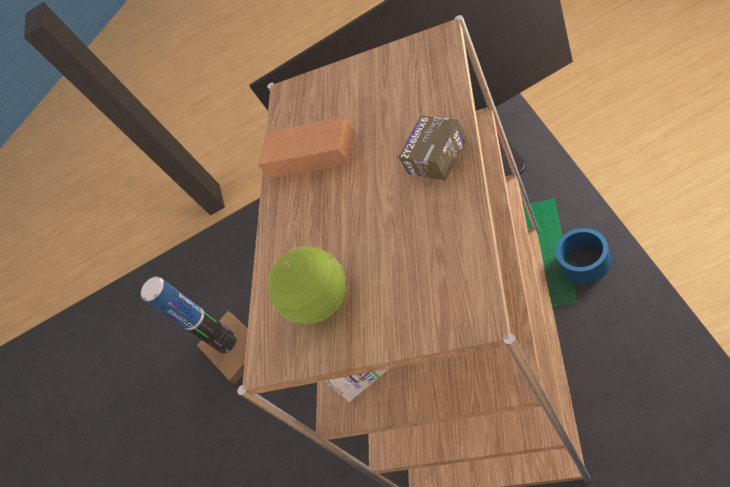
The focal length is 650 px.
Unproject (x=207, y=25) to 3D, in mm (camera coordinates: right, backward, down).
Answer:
(-853, -3545, -1183)

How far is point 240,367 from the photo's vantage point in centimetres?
141.2

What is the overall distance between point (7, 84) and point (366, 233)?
367.6 cm

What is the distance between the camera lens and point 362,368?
675 millimetres

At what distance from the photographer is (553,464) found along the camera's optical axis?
1062 millimetres

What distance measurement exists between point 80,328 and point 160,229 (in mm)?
1118

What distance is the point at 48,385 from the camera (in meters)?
1.66

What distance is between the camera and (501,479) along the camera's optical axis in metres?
1.08

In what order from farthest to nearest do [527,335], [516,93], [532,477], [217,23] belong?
1. [217,23]
2. [516,93]
3. [532,477]
4. [527,335]

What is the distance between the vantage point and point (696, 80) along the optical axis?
6.903 feet

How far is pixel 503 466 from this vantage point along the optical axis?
1092 mm

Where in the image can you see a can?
(171,302)

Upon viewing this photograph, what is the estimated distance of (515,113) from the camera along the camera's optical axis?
4.945 ft

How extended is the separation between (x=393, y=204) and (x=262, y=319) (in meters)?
0.20

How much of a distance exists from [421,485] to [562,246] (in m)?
0.51

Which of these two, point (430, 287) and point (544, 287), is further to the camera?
point (544, 287)

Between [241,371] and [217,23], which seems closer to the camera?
[241,371]

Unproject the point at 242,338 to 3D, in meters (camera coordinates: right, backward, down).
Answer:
(-0.273, -1.451, 0.211)
